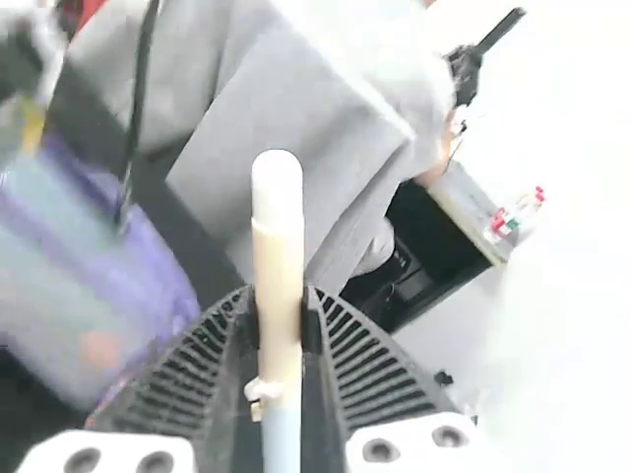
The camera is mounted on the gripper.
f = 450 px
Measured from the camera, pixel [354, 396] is 90 mm away.
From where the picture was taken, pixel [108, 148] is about 541 mm away.
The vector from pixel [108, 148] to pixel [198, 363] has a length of 510 mm.
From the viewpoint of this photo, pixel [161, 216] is 533 mm away.
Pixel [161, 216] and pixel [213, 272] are 91 mm apart.
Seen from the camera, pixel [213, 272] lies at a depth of 531 mm.
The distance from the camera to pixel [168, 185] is 577 mm.
